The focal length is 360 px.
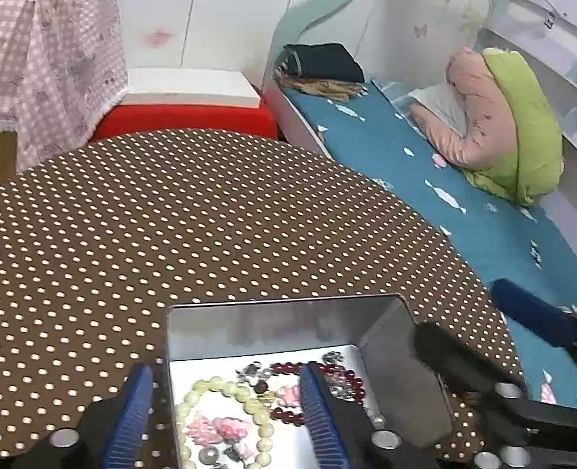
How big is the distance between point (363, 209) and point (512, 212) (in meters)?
1.238

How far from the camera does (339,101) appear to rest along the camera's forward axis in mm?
1426

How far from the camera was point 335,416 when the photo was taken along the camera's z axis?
0.086m

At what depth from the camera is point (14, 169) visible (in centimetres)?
73.4

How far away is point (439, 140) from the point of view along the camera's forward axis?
1.387 meters

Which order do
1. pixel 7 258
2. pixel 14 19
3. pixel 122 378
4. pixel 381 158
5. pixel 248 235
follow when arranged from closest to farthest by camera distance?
pixel 122 378 < pixel 7 258 < pixel 248 235 < pixel 14 19 < pixel 381 158

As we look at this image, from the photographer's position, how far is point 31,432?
145 mm

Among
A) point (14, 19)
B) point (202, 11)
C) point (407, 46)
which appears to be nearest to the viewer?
point (14, 19)

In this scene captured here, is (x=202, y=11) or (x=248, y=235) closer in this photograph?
(x=248, y=235)

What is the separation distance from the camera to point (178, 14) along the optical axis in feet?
4.065

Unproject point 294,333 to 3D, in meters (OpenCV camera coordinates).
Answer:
(0.004, 0.061, 0.218)

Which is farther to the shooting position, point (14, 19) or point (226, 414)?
point (14, 19)

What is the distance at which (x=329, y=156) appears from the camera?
112.8 cm

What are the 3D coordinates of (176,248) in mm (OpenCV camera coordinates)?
(-89, 10, 279)

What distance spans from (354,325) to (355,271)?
0.093 m

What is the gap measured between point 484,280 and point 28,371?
1008 mm

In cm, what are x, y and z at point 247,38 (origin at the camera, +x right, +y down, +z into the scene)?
(-14.5, -87.4, 141.8)

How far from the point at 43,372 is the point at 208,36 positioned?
4.992 feet

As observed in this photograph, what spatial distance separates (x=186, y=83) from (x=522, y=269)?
1378mm

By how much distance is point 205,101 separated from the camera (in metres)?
1.273

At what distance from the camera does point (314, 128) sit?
1.225 meters

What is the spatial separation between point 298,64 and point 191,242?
124.1cm

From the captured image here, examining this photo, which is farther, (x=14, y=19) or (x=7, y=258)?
(x=14, y=19)
